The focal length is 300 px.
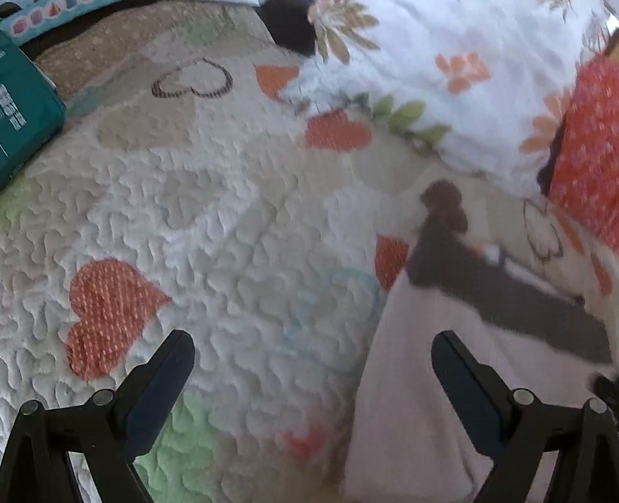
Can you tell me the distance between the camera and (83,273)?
0.599ft

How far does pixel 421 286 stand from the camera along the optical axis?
0.266 metres

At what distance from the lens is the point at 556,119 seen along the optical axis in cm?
29.9

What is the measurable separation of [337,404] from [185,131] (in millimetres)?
292

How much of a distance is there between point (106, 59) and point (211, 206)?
30.2cm

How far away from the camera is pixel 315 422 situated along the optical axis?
7.07 inches

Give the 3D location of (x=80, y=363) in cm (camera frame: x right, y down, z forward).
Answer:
(-15.6, 7.6, 15.1)

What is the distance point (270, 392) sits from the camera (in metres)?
0.184

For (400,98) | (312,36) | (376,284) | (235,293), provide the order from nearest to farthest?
(235,293) → (376,284) → (400,98) → (312,36)

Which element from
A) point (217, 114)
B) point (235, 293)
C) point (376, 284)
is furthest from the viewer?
point (217, 114)

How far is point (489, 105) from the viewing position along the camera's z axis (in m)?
0.312

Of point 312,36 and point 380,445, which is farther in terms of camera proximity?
point 312,36

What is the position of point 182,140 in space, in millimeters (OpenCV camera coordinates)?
(-130, -113, 274)

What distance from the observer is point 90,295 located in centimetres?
17.8

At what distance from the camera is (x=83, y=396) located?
0.459 ft

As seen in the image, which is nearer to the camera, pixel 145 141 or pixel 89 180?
pixel 89 180

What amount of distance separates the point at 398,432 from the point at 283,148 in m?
0.287

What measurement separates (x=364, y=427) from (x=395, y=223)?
0.643ft

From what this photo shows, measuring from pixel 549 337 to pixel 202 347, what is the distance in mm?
363

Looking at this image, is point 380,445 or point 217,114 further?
point 217,114

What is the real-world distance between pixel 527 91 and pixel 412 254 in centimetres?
29.3

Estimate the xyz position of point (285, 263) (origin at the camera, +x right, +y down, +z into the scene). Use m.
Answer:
(-0.020, 0.010, 0.244)

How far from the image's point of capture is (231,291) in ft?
0.713
